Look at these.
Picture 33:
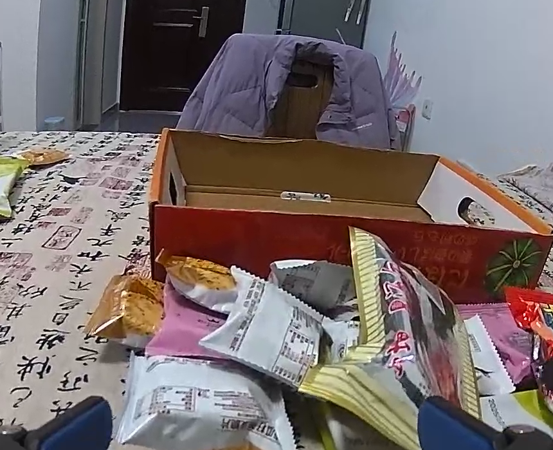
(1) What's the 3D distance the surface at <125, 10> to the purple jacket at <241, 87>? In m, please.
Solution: about 3.81 m
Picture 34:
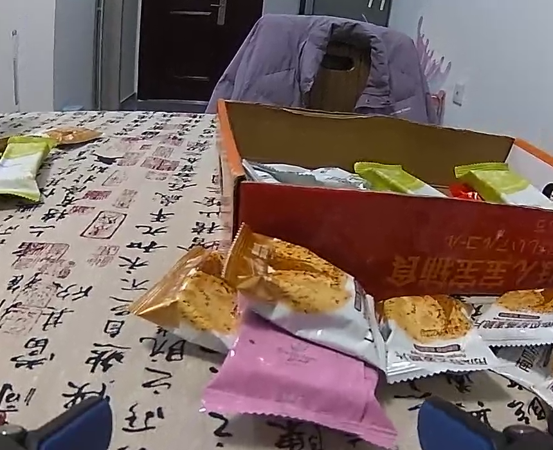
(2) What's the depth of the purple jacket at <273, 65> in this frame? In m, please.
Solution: about 1.21 m
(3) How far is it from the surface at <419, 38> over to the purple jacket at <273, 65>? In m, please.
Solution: about 1.54 m
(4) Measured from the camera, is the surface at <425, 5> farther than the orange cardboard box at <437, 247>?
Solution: yes
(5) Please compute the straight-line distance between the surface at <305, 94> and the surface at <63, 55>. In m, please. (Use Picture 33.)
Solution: about 2.36 m
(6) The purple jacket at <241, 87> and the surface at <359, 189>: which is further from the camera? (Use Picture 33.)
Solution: the purple jacket at <241, 87>
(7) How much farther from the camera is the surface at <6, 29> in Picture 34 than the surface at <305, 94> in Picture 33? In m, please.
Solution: 0.98 m
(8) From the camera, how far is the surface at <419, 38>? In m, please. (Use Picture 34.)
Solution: about 2.39 m
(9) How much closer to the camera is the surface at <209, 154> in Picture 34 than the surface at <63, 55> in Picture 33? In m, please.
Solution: 2.41 m
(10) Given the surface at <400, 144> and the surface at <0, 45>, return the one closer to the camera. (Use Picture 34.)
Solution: the surface at <400, 144>
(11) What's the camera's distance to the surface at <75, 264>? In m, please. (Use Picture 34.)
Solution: about 0.28 m
